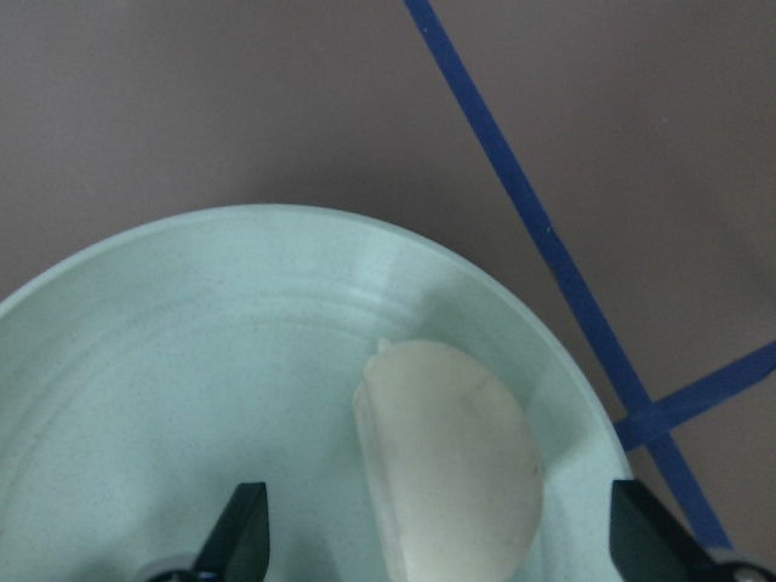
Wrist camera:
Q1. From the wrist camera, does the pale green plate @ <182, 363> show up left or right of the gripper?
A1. Left

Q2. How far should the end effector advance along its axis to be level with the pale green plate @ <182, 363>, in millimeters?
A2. About 13 mm

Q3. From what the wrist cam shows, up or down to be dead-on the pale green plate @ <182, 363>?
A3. Up

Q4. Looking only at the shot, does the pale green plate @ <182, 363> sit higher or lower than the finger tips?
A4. Higher

